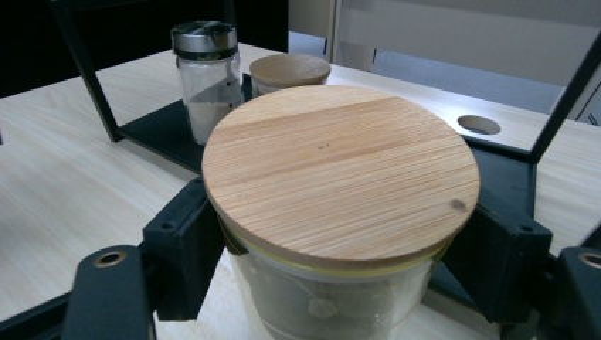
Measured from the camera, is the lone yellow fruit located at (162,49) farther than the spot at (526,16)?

Not in this picture.

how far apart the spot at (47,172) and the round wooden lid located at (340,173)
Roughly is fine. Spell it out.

Thirty-six centimetres.

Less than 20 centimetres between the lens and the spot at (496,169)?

Nope.

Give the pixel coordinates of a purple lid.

Can't see any purple lid.

